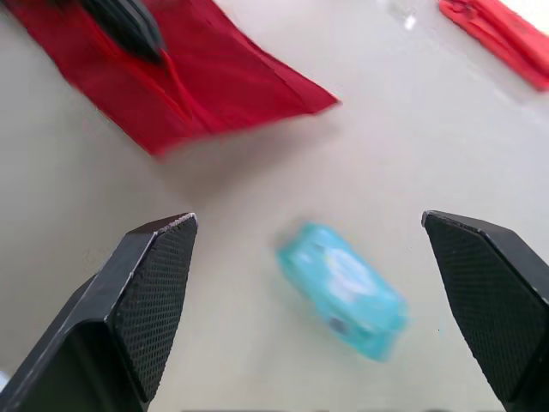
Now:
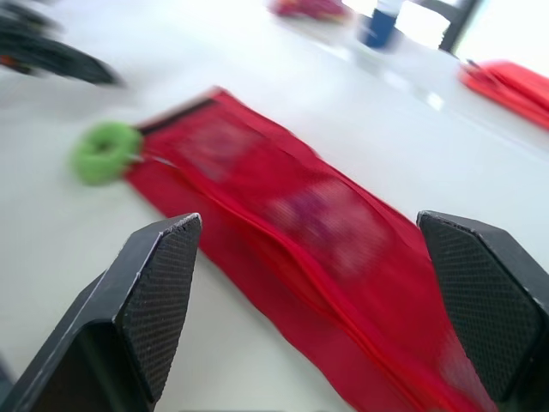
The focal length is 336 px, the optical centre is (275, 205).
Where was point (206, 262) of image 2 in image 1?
[150, 159]
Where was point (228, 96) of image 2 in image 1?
out of view
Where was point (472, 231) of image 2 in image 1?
on the gripper
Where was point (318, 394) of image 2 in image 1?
[273, 296]
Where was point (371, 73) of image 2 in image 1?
out of view
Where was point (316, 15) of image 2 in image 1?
out of view
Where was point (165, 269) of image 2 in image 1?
on the gripper
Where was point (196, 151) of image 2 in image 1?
hidden
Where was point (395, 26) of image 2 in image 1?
out of view
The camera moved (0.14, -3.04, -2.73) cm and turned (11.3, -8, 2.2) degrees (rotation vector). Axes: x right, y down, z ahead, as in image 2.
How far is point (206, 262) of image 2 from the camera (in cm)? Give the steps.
Match in image 1: (150, 159)
Lens distortion: small
Without the rotation = (150, 159) rotated by (-11.3, 8, -2.2) degrees = (201, 230)
Disparity in y = 230 - 262 = -32 px
Pixels from centre = 230 - 205 = 25 px
Depth = (focal length * move down - pixels from centre * move ahead) / disparity = (336 * (-3.04) - 25 * (-2.73)) / (-32) = (-1021.44 - (-68.25)) / (-32) = -953.19 / (-32) = 29.8 cm
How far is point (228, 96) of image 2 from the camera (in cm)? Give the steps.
Match in image 1: out of view, so can't triangulate
Estimated depth: about 44.6 cm
